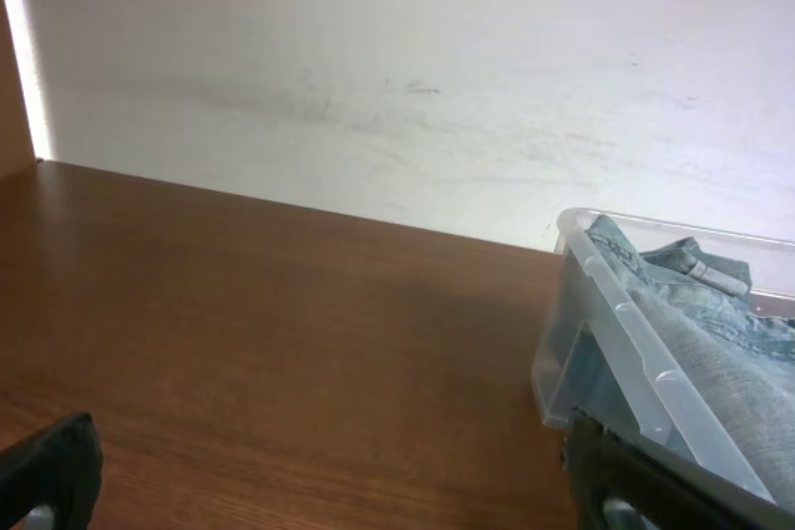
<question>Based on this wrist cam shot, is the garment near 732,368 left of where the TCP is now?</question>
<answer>no</answer>
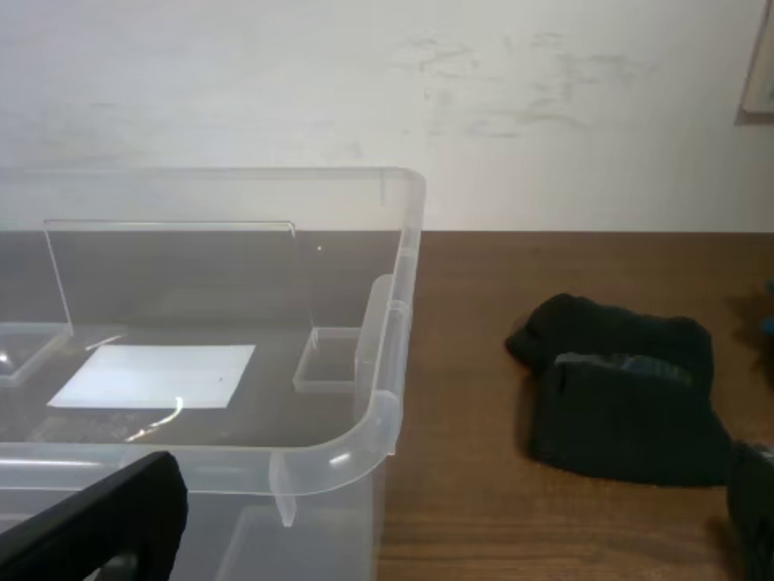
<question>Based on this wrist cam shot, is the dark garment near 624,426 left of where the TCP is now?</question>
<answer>no</answer>
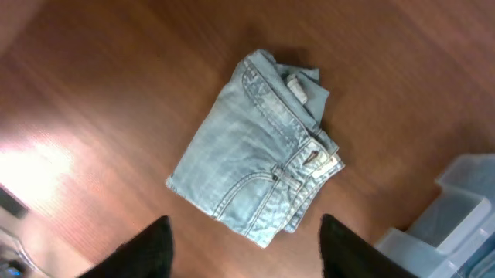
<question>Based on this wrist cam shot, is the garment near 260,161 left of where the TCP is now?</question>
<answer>no</answer>
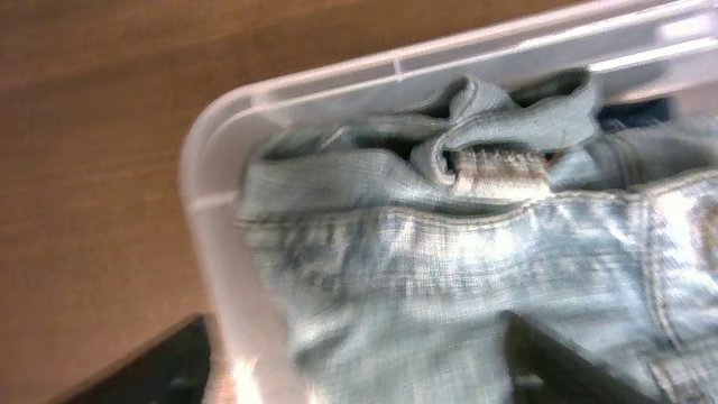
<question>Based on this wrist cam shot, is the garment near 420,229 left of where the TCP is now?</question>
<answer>no</answer>
